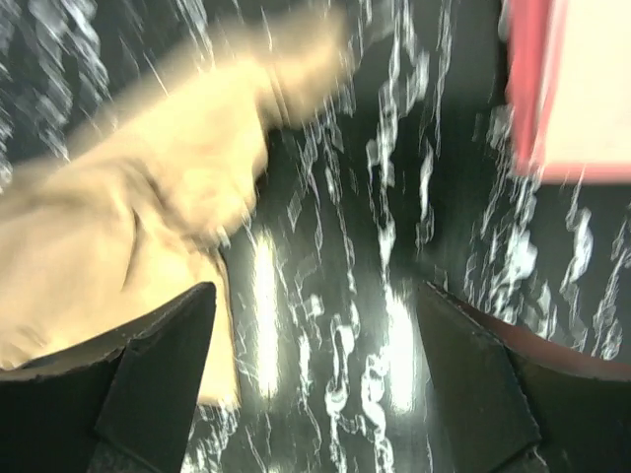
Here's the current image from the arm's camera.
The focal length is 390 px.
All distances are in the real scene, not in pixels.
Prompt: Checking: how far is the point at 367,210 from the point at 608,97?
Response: 21.0 centimetres.

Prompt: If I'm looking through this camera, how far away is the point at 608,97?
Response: 26.5 centimetres.

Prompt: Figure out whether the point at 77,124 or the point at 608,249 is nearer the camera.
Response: The point at 608,249.

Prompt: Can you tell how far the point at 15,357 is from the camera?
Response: 45.8 centimetres.

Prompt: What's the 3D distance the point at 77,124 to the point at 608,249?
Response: 57.5 centimetres.

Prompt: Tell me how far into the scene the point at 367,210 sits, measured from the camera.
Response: 39.1 centimetres.

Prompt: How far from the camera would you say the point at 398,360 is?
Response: 40.1 centimetres.

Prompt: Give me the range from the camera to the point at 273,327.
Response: 42.4 centimetres.

